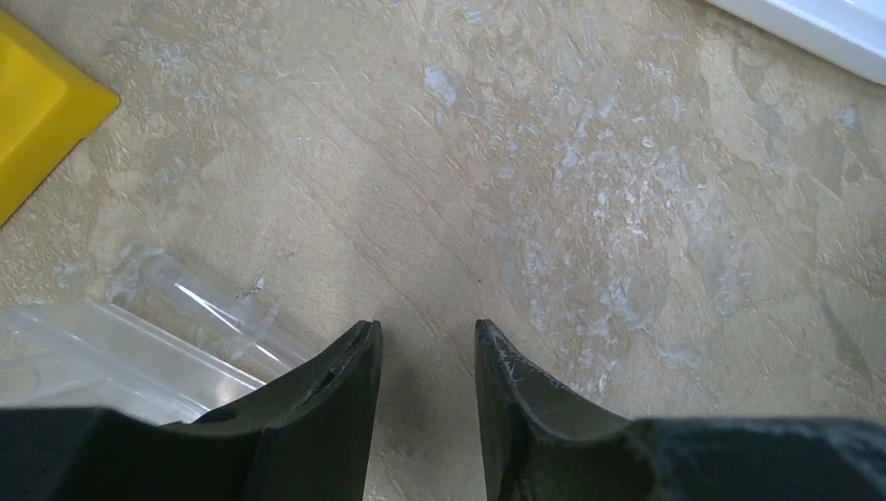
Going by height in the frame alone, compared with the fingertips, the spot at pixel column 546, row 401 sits lower.
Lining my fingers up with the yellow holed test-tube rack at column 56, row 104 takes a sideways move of 11.8 cm to the left.
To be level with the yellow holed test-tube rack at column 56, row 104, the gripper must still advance 5.0 cm.
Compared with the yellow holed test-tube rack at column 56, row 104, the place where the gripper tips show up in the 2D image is lower.
